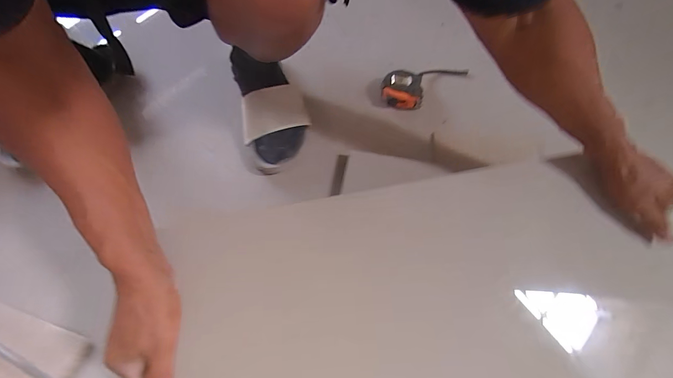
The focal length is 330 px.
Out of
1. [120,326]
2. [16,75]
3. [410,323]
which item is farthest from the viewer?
[410,323]

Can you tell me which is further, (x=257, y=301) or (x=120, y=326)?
(x=257, y=301)

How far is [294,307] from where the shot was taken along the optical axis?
1.604ft

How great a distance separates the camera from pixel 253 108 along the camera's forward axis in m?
0.54

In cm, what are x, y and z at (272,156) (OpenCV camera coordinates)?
(-10.4, -5.3, 52.8)

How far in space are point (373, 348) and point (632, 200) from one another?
1.210 feet

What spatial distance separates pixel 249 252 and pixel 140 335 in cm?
25.2

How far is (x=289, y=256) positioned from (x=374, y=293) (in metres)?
0.15

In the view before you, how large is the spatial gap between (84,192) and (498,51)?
1.391ft

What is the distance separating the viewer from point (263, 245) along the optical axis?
53.7cm

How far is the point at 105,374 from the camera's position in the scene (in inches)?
16.63

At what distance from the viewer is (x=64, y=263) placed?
47.9cm

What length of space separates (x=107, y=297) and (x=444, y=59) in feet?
2.31

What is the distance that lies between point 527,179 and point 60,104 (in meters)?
0.52

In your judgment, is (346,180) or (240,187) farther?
(240,187)

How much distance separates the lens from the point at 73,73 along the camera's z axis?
10.94 inches

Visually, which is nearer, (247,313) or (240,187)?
(247,313)

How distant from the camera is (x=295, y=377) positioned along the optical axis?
1.453ft

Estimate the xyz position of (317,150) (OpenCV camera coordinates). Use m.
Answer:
(-0.039, -0.079, 0.675)

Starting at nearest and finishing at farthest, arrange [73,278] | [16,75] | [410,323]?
[16,75] < [410,323] < [73,278]

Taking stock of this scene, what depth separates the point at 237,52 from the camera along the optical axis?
534 millimetres

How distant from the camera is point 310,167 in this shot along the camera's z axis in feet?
2.13

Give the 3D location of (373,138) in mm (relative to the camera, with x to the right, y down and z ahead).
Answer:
(74, -99, 645)
